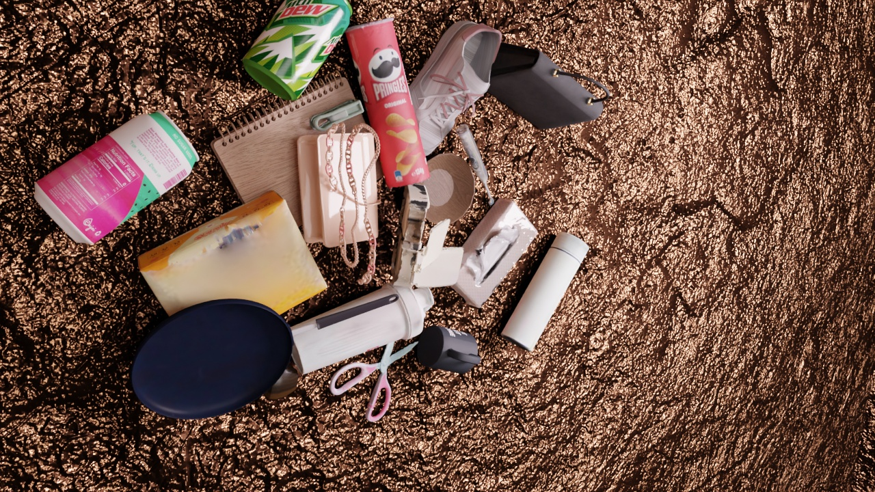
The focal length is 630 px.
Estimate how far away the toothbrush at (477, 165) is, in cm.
103.6
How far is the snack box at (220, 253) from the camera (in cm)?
82.5
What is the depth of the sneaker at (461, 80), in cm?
96.2
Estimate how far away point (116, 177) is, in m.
0.688
